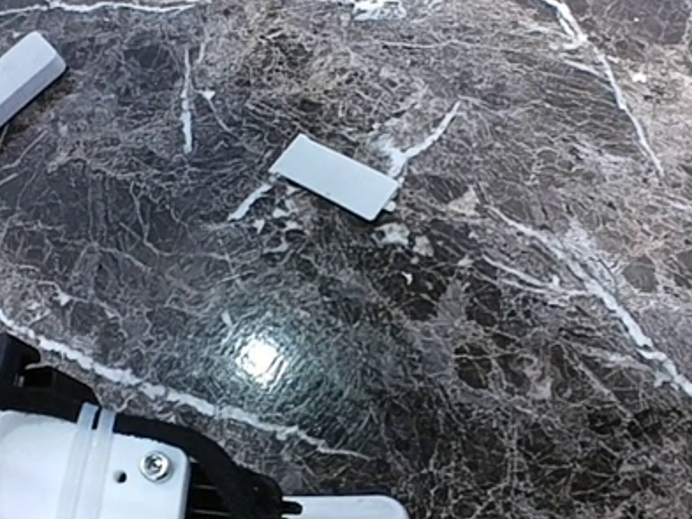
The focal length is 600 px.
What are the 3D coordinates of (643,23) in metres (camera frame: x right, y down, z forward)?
(0.172, -0.137, 0.303)

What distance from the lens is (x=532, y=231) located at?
25.6 centimetres

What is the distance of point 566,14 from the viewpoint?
0.314 metres

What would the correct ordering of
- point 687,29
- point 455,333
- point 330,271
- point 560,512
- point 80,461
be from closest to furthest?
point 80,461 < point 560,512 < point 455,333 < point 330,271 < point 687,29

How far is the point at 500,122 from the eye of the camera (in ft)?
0.938

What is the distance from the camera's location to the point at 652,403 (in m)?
0.213

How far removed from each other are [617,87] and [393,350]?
0.595 ft

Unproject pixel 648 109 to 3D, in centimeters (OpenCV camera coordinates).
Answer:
(15.4, -7.7, 27.5)

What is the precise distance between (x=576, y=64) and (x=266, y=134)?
0.556 ft

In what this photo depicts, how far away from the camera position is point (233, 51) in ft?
1.129

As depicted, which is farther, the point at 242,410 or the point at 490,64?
the point at 490,64

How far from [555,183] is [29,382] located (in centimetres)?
22.9

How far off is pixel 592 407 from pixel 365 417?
0.090m

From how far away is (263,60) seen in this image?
0.335m

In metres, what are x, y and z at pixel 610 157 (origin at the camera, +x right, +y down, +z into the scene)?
(0.126, -0.049, 0.267)

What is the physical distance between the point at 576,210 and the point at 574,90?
73 mm

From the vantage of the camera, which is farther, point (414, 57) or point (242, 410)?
point (414, 57)

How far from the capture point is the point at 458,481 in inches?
8.44

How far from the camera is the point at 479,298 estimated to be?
24.7 centimetres

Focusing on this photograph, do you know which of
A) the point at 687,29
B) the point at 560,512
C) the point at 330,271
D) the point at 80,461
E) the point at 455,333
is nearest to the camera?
the point at 80,461

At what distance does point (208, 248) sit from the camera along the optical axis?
28.2 cm

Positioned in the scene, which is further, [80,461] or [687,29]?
[687,29]

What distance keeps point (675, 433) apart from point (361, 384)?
0.129 meters
